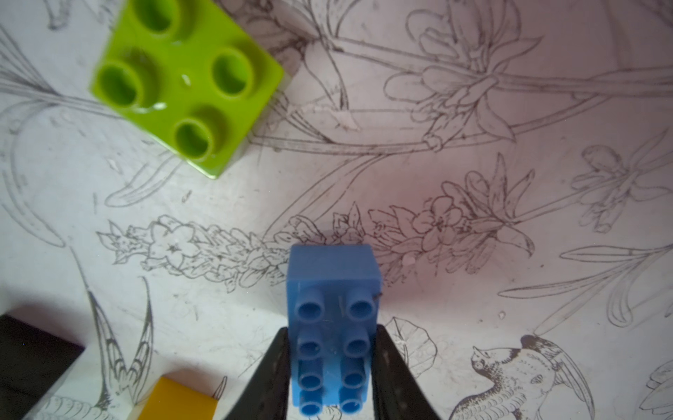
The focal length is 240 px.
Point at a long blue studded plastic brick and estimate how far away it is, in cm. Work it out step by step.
Location: (333, 273)
Opposite edges: (289, 330), (375, 330)
Apparent size = 375 - 289 = 86 px
True size ≈ 3.1 cm
Distance = focal length * true size / apparent size = 240 * 3.1 / 86 = 8.7 cm
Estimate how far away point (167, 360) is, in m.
0.112
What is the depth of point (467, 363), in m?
0.127
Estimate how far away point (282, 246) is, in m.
0.093
